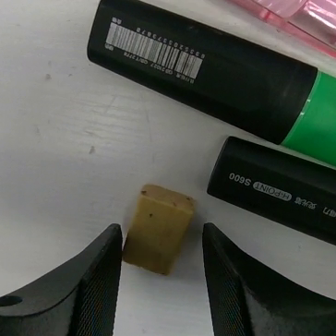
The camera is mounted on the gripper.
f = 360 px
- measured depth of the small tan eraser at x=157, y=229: 139mm
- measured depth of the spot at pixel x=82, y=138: 144mm
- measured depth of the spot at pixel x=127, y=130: 140mm
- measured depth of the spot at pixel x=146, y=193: 140mm
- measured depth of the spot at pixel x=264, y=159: 127mm
